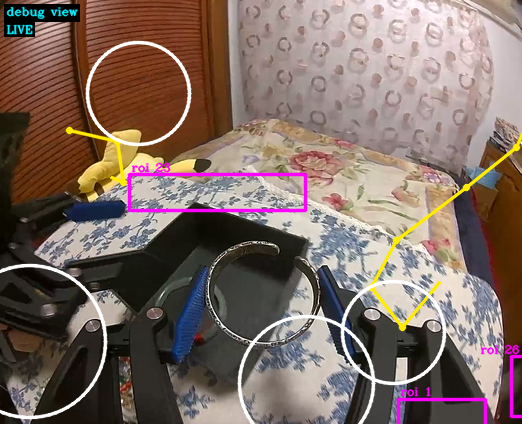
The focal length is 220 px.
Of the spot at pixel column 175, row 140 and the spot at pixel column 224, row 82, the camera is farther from the spot at pixel column 224, row 82.
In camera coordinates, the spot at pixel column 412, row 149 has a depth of 156 centimetres.
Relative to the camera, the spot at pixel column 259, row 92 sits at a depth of 196 centimetres.
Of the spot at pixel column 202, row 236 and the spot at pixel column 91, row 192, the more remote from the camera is the spot at pixel column 91, row 192.
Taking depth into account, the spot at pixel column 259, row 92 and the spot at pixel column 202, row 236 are 210 centimetres apart.
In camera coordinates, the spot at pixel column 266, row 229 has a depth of 20 centimetres.
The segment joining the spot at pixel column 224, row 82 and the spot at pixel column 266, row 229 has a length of 201 centimetres.
